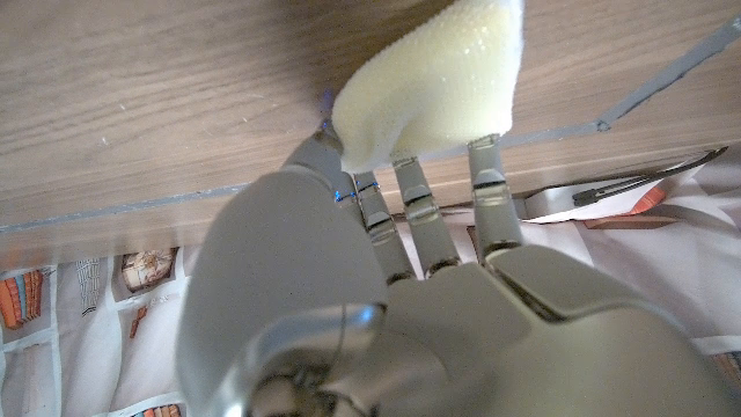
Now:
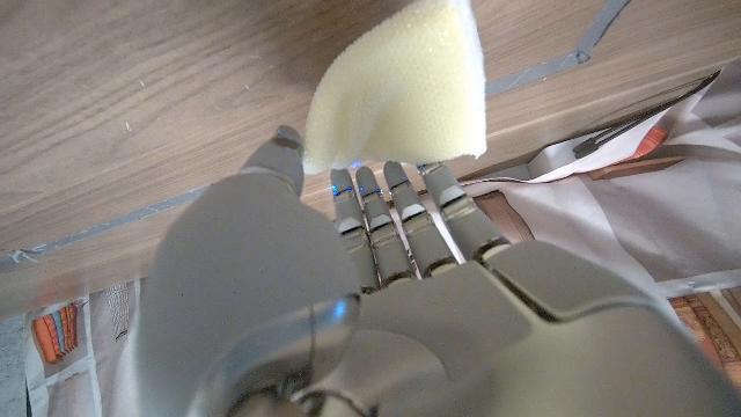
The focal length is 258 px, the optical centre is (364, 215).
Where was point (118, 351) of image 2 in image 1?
[84, 326]
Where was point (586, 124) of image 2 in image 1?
[589, 174]
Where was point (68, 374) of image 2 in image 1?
[28, 343]
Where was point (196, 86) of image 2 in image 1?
[186, 114]
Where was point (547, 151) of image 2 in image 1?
[547, 193]
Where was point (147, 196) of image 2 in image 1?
[125, 196]
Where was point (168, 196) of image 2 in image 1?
[148, 198]
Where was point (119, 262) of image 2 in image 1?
[92, 242]
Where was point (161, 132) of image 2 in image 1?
[143, 148]
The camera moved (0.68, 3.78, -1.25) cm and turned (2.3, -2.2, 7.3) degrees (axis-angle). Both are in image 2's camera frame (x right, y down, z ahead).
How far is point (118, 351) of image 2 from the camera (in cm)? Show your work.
Same point in image 1: (84, 326)
Lens distortion: small, but non-square pixels can throw off triangulation
Estimated depth ~ 59.3 cm
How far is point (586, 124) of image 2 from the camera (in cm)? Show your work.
Same point in image 1: (589, 174)
Lens distortion: small, but non-square pixels can throw off triangulation
Estimated depth ~ 34.4 cm
